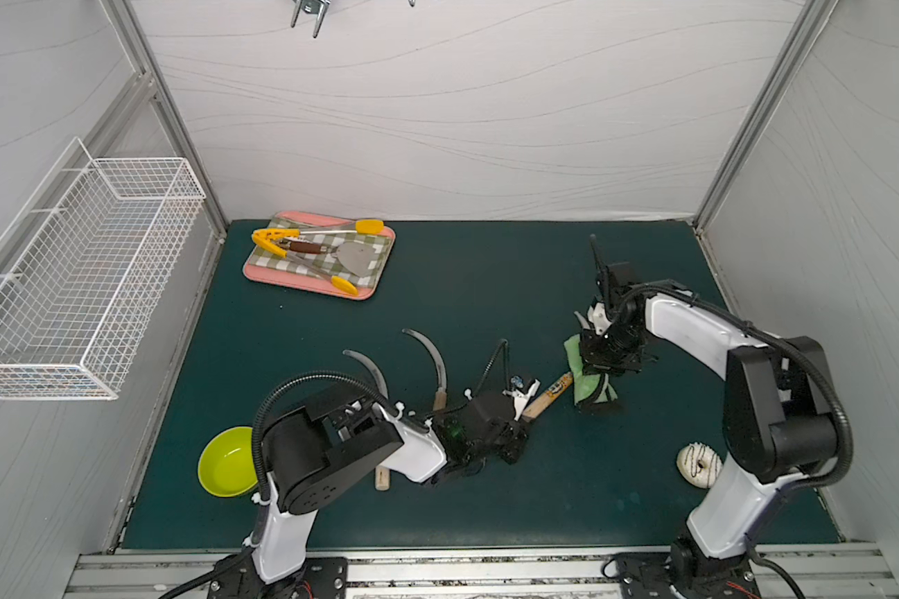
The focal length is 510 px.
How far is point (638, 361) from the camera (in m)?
0.861
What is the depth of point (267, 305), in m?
1.081
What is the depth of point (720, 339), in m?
0.564
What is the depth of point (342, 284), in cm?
108.2
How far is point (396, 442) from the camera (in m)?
0.506
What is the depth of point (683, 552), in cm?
66.9
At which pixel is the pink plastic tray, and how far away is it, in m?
(343, 256), 1.145 m
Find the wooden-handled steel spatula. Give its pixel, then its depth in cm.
(358, 258), 115.2 cm
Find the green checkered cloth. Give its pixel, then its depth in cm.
(309, 246), 116.5 cm
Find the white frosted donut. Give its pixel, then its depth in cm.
(695, 461), 84.7 cm
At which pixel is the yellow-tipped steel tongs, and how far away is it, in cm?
(372, 227), 121.1 cm
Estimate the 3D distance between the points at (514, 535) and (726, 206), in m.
0.903
